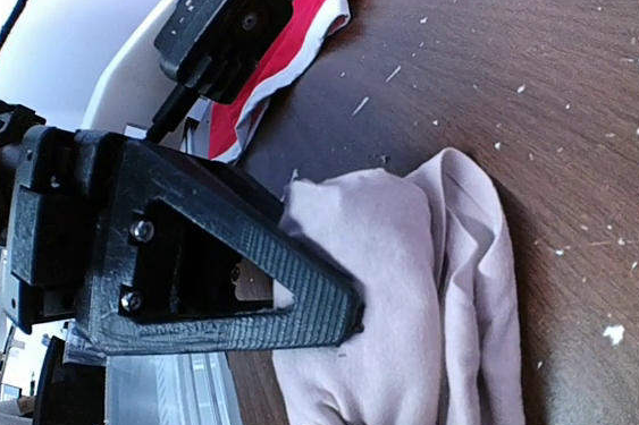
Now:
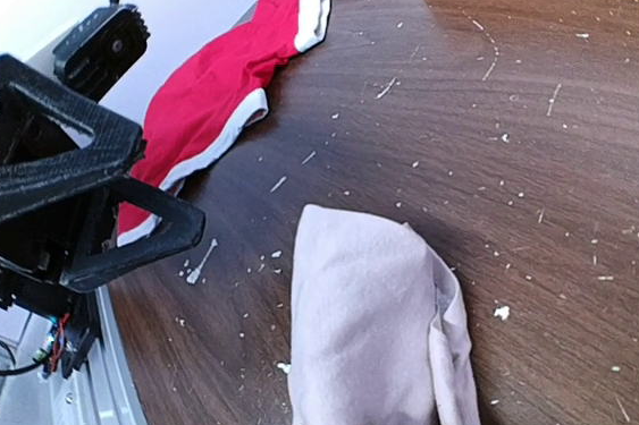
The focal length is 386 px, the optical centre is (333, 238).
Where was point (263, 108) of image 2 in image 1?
[344, 13]
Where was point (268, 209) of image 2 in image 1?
[349, 137]
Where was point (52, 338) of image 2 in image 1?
hidden
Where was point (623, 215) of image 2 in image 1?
out of view
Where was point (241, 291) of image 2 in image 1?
hidden
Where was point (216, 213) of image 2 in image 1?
[298, 138]
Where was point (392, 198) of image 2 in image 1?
[490, 136]
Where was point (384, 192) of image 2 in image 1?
[480, 125]
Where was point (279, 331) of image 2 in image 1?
hidden
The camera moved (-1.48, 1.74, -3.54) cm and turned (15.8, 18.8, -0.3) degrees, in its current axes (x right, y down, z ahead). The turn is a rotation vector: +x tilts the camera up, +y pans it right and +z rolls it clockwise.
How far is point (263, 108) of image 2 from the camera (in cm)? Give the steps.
Same point in image 1: (344, 13)
Lens distortion: too large to triangulate
Estimated depth ~ 25.7 cm
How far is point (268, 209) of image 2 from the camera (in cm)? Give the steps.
Same point in image 1: (349, 137)
Lens distortion: small
With the camera's turn undone = (349, 137) rotated by (-15.8, -18.8, 0.3) degrees = (220, 245)
Parallax in x = 220 - 268 = -48 px
Pixels from centre = 220 - 333 = -113 px
Depth = (focal length * move right - pixels from centre * move ahead) / parallax = (386 * (-1.48) - (-113) * (-3.54)) / (-48) = (-571.28 - 400.02) / (-48) = -971.3 / (-48) = 20.2 cm
